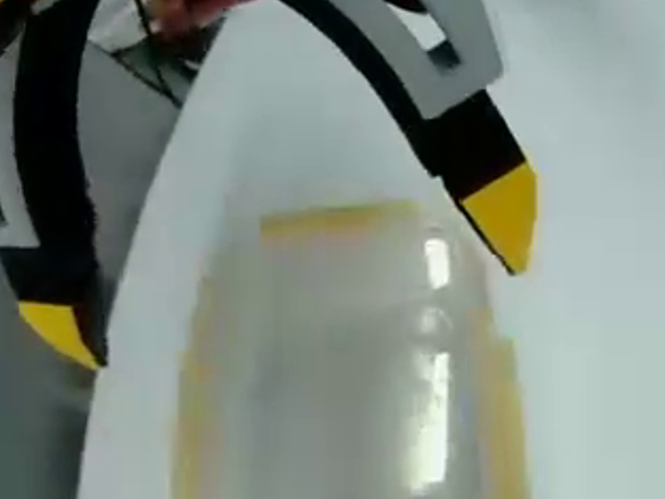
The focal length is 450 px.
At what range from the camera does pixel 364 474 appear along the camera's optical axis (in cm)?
18.7

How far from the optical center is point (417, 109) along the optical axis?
0.08 m

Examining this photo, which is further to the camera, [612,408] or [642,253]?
[642,253]

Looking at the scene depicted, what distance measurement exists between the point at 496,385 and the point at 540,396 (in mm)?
23

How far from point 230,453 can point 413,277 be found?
13.3 centimetres

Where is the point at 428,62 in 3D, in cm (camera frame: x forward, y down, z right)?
(7.7, -3.5, 1.7)

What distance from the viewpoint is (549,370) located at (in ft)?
0.64

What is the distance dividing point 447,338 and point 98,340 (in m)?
0.16

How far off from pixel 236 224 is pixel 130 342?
0.10 m

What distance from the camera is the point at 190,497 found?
0.20 m

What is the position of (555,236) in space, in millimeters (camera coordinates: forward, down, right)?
(235, -12, 126)

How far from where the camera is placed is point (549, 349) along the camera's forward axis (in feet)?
0.66

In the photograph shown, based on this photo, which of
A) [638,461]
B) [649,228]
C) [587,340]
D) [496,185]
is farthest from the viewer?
[649,228]

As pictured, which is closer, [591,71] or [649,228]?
[649,228]

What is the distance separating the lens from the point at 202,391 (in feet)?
0.74

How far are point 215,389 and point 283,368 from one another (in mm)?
39

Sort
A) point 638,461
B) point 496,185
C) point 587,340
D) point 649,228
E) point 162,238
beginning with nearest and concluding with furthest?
1. point 496,185
2. point 638,461
3. point 587,340
4. point 649,228
5. point 162,238

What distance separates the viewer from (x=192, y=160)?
32.7 cm

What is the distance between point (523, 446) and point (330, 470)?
92mm

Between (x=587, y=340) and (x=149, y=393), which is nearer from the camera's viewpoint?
(x=587, y=340)

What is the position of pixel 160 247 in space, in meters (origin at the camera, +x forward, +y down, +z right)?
(0.287, -0.004, -0.115)

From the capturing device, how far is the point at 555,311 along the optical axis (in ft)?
0.69

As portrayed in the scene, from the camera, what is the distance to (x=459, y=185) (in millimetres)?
97
